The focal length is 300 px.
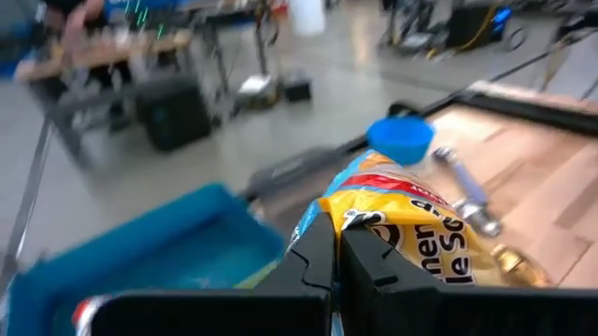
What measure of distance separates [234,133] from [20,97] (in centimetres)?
397.4

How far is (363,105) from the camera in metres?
3.087

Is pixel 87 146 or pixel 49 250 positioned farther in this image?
pixel 87 146

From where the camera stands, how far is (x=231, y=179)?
223.6 cm

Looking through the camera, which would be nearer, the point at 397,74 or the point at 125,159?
the point at 125,159

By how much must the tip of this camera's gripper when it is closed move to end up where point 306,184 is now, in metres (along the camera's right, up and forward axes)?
(-0.002, -0.002, 0.371)

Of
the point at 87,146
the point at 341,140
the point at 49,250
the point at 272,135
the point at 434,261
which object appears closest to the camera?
the point at 434,261

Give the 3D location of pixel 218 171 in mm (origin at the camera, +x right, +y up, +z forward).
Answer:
(-649, -2, 2350)

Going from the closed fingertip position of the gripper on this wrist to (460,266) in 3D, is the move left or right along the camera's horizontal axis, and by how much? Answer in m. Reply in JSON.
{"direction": "right", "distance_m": 0.040}

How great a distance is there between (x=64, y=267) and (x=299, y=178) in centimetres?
31.8

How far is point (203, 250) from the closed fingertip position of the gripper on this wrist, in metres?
0.355

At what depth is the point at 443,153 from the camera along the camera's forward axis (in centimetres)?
54.0

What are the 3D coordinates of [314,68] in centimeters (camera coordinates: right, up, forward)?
(18.5, 150.3, 443.7)

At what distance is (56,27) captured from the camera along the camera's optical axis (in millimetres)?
2448

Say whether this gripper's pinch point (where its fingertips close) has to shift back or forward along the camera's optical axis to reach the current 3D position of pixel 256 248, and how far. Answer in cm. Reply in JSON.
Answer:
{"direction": "forward", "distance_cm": 29.4}

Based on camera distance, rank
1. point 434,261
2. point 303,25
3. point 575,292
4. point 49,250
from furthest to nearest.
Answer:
point 303,25, point 49,250, point 434,261, point 575,292

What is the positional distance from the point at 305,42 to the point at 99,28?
3.911m

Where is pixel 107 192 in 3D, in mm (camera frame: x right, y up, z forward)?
(-1448, -162, 2243)

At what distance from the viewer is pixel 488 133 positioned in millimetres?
602

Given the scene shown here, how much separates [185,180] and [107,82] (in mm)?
1412

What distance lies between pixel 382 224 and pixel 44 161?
366.4cm

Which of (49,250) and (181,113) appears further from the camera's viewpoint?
(181,113)

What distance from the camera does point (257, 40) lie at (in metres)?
3.475

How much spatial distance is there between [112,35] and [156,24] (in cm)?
40.5

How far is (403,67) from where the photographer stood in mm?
3979

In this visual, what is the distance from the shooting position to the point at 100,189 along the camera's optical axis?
2.293 meters

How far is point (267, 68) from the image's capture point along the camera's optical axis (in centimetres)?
424.1
